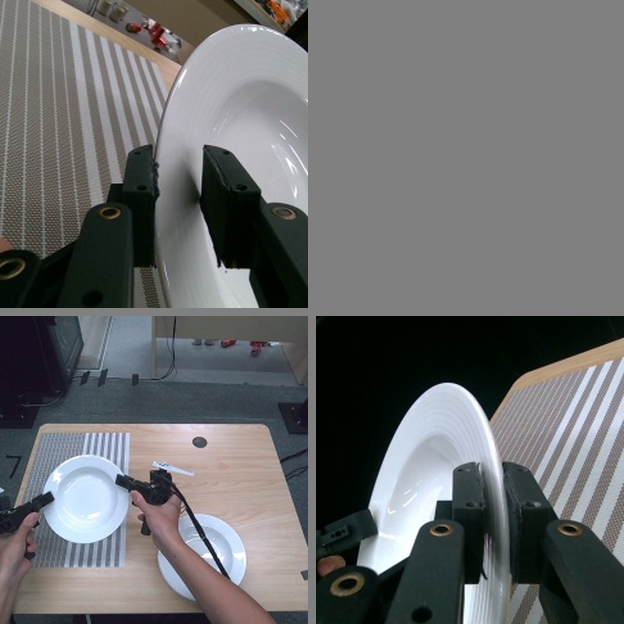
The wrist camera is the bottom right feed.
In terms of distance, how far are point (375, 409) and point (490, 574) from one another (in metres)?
1.048

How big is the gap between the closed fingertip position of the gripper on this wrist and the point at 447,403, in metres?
0.073

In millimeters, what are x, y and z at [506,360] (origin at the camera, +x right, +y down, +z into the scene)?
(175, -527, 1340)

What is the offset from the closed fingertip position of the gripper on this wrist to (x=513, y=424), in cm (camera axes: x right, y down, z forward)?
(5.8, -7.6, 31.3)

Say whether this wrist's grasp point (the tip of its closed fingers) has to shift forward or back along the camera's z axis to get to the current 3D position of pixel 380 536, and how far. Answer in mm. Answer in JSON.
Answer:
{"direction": "forward", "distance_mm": 119}

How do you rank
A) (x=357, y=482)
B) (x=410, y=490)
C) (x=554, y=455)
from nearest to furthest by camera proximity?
(x=410, y=490) < (x=554, y=455) < (x=357, y=482)

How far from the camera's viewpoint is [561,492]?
0.275m

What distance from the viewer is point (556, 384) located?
407 millimetres

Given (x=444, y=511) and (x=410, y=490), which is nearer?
(x=444, y=511)

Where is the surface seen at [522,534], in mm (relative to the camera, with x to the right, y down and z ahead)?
(14, 18, 76)

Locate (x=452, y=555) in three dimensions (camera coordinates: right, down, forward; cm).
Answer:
(-0.4, 1.9, 6.2)

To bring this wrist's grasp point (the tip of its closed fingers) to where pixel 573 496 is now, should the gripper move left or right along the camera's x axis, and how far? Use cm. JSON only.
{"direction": "right", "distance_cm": 8.9}

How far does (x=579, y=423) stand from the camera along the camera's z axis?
0.320 m

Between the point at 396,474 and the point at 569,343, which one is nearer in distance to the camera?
the point at 396,474

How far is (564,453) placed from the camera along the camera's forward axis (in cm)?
30.7

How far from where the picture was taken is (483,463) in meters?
0.107

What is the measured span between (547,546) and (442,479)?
13.1cm

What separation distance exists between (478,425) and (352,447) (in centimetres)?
100.4

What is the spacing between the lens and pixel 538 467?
0.322m

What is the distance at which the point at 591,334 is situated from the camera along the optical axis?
1.277m

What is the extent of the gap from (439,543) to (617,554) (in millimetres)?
183

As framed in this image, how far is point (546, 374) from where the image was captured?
1.472ft

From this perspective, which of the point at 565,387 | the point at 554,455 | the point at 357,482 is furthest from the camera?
the point at 357,482

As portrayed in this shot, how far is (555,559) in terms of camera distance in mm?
65

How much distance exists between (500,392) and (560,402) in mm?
1015

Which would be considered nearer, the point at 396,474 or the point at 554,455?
the point at 396,474

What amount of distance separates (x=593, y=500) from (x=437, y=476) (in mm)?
140
